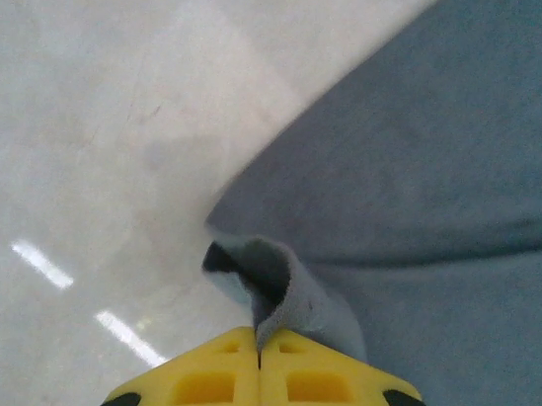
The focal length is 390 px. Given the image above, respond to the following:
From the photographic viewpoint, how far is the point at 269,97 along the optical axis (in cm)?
17.1

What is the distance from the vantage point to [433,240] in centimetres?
19.4

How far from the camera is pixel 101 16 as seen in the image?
0.153 metres

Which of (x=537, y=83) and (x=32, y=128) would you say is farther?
(x=537, y=83)

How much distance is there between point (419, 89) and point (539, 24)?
73 millimetres

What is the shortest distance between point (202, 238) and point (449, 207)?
12.2cm

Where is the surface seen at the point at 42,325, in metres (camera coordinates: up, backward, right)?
(-0.052, -0.160, -0.097)

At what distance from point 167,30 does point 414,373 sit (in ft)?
0.659

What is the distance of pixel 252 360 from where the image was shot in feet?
0.243

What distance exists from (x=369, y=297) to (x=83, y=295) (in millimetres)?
131

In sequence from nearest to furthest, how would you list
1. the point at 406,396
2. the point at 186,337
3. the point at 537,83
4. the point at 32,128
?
the point at 406,396 < the point at 32,128 < the point at 186,337 < the point at 537,83

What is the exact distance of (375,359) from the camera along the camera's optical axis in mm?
193

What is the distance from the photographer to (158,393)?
6.3cm

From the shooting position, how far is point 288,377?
0.069 metres

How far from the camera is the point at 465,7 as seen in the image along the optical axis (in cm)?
18.6

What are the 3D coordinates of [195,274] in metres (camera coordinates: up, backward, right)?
(-0.032, -0.172, -0.033)

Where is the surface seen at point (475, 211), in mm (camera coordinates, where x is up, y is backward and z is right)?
(-4, -198, 103)

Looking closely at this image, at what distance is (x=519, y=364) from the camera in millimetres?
212

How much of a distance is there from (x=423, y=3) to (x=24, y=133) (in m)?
0.185

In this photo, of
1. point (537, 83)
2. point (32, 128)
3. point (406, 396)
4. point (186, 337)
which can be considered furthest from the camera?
point (537, 83)

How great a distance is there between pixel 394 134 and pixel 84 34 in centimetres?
14.2

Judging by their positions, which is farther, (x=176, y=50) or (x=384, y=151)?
(x=384, y=151)

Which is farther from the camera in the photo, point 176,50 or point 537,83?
point 537,83
